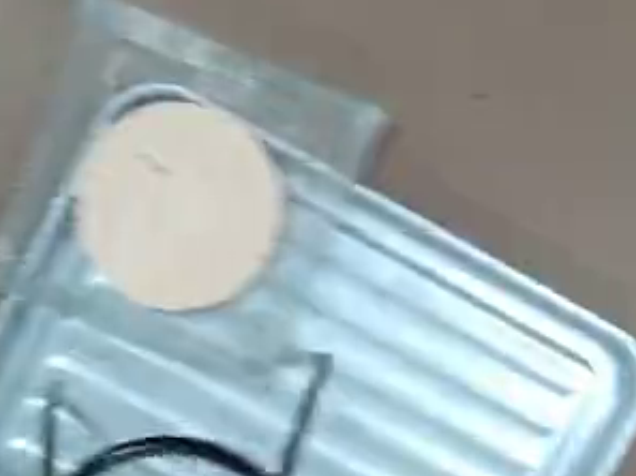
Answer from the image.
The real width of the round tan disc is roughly 3.3 inches.
